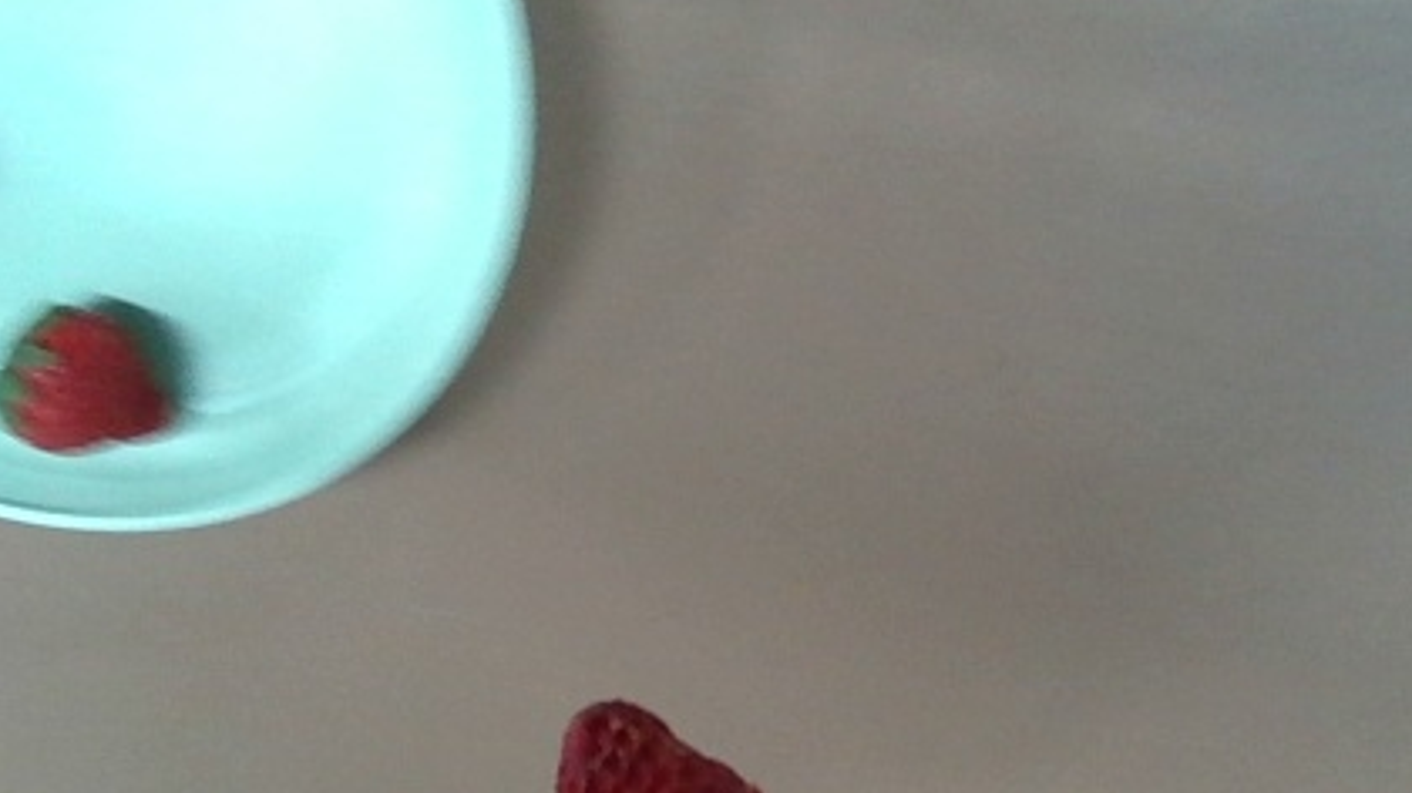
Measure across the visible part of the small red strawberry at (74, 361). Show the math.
Physical size ≈ 2.9 cm
Opposite edges: (62, 305), (93, 443)
Size in the image = √((93 − 62)² + (443 − 305)²) = 141 px
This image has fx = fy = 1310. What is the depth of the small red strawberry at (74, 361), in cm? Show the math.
Distance from the camera = focal length × physical size / size in the image = 1310 × 2.9 / 141 = 26.9 cm
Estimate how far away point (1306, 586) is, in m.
0.319
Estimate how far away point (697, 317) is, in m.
0.290
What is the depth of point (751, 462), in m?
0.306
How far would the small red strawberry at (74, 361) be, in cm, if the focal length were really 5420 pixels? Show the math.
Distance from the camera = focal length × physical size / size in the image = 5420 × 2.9 / 141 = 111.5 cm
